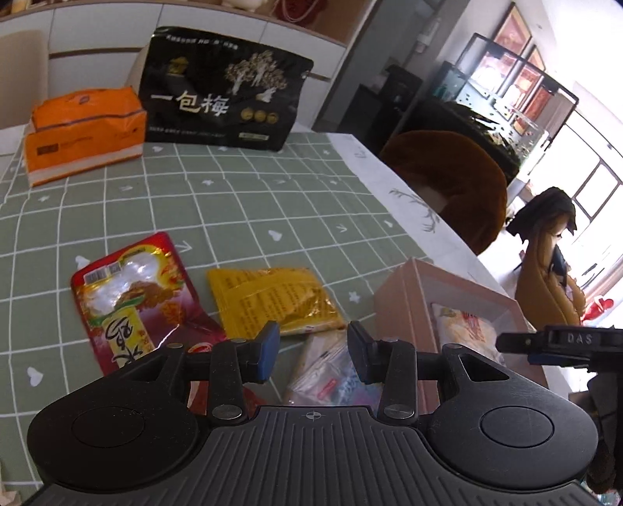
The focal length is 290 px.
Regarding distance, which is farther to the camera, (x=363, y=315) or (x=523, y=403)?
(x=363, y=315)

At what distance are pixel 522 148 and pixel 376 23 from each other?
186.0cm

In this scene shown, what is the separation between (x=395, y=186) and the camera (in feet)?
1.756

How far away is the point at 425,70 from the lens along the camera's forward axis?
179.3 centimetres

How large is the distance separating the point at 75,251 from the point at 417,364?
0.882 ft

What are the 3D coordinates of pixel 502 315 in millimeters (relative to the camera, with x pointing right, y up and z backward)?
(255, -78, -327)

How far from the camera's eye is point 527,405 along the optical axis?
0.052 meters

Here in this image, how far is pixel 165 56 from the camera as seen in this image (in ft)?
0.877

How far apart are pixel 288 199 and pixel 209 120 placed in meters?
0.162

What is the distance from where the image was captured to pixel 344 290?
298 millimetres

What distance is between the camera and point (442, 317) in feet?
0.968

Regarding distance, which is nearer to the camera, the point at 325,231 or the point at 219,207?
the point at 219,207

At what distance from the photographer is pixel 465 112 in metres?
1.756

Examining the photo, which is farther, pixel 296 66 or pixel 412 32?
pixel 412 32

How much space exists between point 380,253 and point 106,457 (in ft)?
1.182

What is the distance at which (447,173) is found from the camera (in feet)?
2.970

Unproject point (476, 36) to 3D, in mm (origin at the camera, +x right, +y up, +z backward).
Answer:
(1336, 1794, -1567)

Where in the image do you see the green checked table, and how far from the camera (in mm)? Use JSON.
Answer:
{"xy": [234, 202], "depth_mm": 318}
